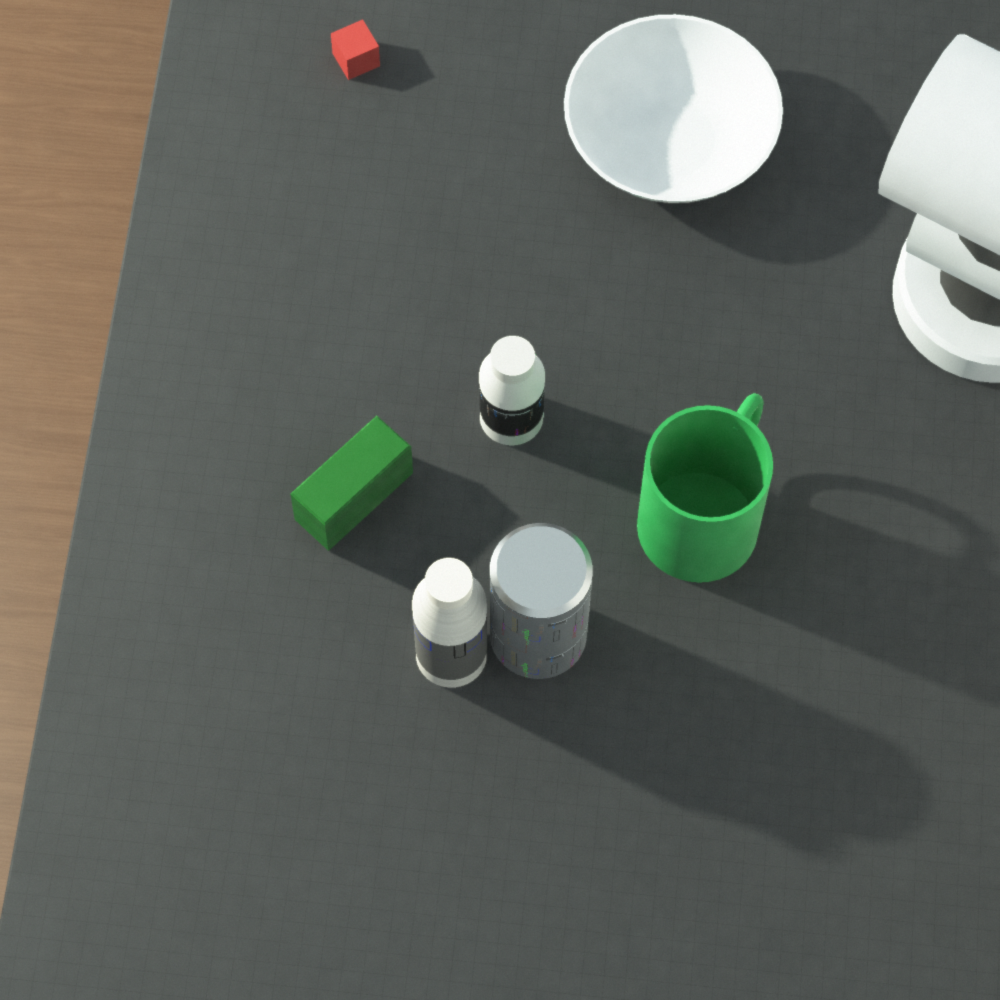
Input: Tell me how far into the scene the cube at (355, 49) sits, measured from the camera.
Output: Close to 1.97 metres.
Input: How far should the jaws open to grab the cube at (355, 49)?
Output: It measures about 0.03 metres.
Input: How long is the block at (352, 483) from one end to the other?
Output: Roughly 0.09 metres.
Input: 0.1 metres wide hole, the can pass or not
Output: Yes
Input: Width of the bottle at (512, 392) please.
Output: Roughly 0.04 metres.
